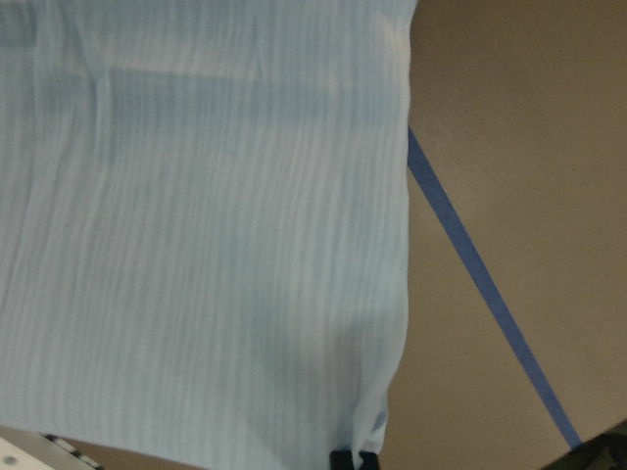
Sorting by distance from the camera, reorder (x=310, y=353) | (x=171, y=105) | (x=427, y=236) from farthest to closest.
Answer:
(x=427, y=236), (x=310, y=353), (x=171, y=105)

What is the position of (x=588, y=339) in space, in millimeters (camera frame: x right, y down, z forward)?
(180, 70, 298)

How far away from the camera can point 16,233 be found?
208 millimetres

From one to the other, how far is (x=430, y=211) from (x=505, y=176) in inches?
1.70

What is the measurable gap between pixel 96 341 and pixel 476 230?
0.677ft

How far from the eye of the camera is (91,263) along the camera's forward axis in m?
0.215

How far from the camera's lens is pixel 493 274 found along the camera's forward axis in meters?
0.264

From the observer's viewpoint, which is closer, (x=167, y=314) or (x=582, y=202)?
(x=167, y=314)

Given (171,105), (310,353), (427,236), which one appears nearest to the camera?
(171,105)

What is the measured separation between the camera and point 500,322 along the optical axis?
280 mm

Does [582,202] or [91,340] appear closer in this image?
[91,340]

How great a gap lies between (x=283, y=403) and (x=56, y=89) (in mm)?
181

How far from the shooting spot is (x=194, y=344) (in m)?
0.227

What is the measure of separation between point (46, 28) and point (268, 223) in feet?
0.407

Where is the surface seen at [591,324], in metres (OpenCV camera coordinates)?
(0.179, 0.059, 0.293)

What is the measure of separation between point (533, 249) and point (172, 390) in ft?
0.700

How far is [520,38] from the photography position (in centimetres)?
21.2

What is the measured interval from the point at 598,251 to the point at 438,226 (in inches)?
4.17

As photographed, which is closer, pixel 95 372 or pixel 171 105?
pixel 171 105

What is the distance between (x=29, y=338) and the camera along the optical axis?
21.8 cm

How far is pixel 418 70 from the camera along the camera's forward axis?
0.211m

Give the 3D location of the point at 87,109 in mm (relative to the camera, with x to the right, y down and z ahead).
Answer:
(-100, -55, 199)

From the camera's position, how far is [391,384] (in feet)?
0.940
